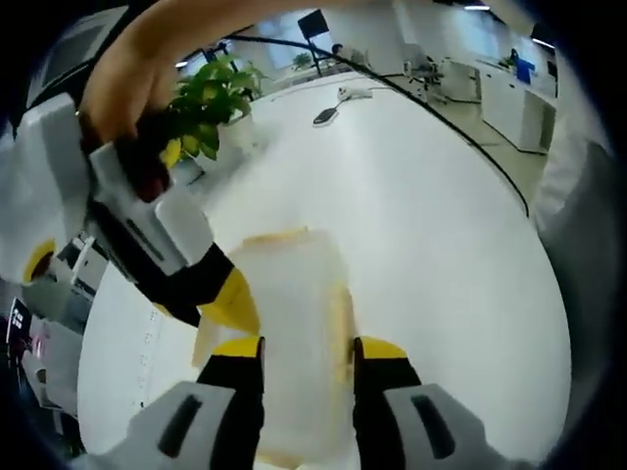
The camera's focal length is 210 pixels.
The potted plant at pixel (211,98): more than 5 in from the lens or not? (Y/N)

Y

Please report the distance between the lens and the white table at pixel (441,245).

7.8 in

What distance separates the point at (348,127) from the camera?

17.3 in

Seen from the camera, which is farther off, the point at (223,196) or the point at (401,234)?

The point at (223,196)

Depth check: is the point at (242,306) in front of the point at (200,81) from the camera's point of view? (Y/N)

Y

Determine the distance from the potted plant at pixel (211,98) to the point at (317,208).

13.6 in

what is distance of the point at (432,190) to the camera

9.7 in

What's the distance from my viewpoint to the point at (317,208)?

11.6 in

